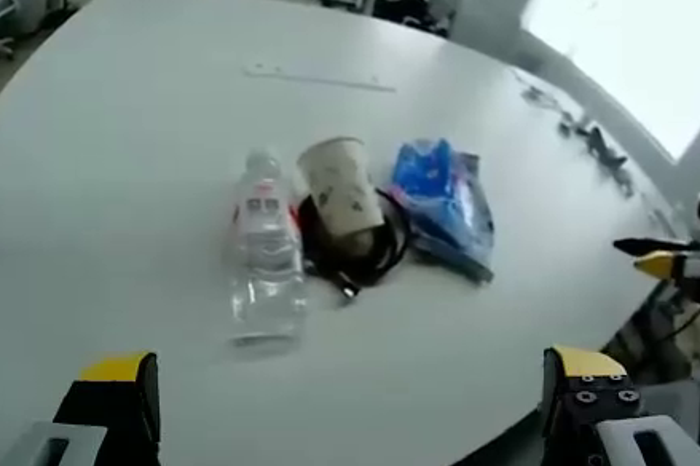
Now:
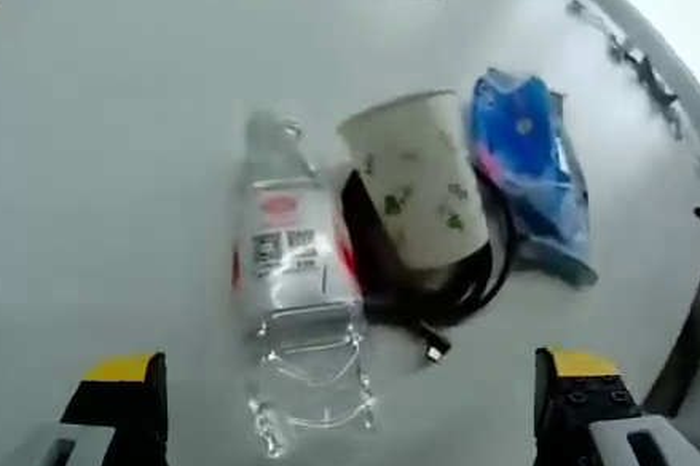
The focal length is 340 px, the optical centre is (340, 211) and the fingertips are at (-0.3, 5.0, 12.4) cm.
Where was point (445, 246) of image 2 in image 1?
[352, 221]
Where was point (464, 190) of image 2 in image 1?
[363, 191]
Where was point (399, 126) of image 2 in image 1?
[326, 154]
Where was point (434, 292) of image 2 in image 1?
[351, 258]
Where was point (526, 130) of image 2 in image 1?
[433, 175]
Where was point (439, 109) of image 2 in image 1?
[350, 147]
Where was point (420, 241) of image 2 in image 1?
[337, 219]
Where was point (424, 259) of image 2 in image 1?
[341, 229]
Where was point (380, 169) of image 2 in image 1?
[316, 180]
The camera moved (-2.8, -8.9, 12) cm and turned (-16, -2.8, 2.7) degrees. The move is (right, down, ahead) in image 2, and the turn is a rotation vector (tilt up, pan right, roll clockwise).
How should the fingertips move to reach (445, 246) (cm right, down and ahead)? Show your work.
Same point in image 1: (352, 221)
Lens distortion: small
With the camera's turn undone = (352, 221) rotated by (16, 2.8, -2.7) degrees = (368, 123)
Disparity in y = 123 - 246 = -123 px
Pixels from centre = 123 - 211 = -88 px
Depth = (focal length * move down - pixels from centre * move ahead) / disparity = (340 * (-8.9) - (-88) * 12) / (-123) = (-3026 - (-1056)) / (-123) = -1970 / (-123) = 16.0 cm
Right of the camera: about 5.2 cm
Down from the camera: about 1.7 cm
From the fingertips = (right, down, depth) - fingertips = (5.2, 1.7, 16.0) - (-0.3, 5.0, 12.4) = (5.5, -3.3, 3.6) cm
If I closed now, would that point be between the fingertips? no
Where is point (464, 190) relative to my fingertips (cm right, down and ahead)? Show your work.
Same point in image 1: (363, 191)
Lens distortion: small
With the camera's turn undone = (363, 191) rotated by (16, 2.8, -2.7) degrees = (378, 90)
Disparity in y = 90 - 190 = -100 px
Pixels from centre = 90 - 211 = -121 px
Depth = (focal length * move down - pixels from centre * move ahead) / disparity = (340 * (-8.9) - (-121) * 12) / (-100) = (-3026 - (-1452)) / (-100) = -1574 / (-100) = 15.7 cm
Right of the camera: about 6.1 cm
Down from the camera: about -1.0 cm
From the fingertips = (right, down, depth) - fingertips = (6.1, -1.0, 15.7) - (-0.3, 5.0, 12.4) = (6.4, -6.0, 3.3) cm
If I closed now, would that point be between the fingertips? no
